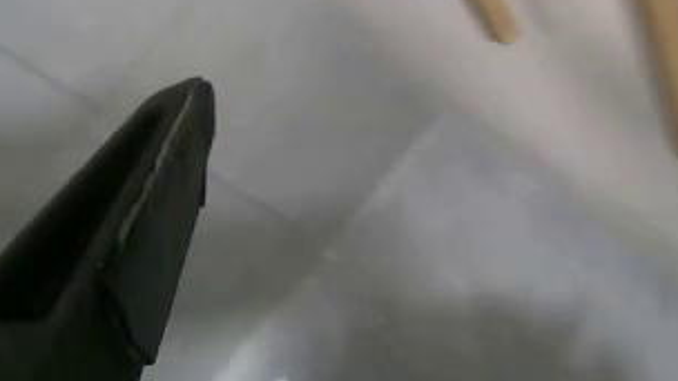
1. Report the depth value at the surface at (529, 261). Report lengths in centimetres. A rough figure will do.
79 centimetres
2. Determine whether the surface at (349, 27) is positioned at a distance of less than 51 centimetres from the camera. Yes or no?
no
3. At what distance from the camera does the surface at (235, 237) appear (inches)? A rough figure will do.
31 inches
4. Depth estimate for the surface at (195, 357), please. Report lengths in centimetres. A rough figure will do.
87 centimetres
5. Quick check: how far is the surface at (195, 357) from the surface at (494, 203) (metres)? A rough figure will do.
0.38 metres
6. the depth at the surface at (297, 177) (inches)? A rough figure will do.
31 inches
